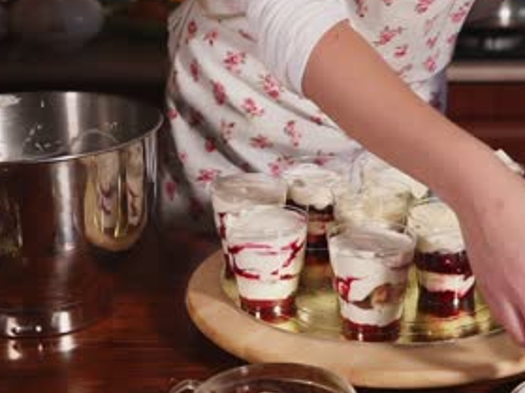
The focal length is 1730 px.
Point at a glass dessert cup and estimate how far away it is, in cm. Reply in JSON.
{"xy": [371, 277], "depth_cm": 142.7}
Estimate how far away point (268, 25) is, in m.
1.39
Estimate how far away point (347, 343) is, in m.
1.43
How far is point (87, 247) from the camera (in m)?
1.46
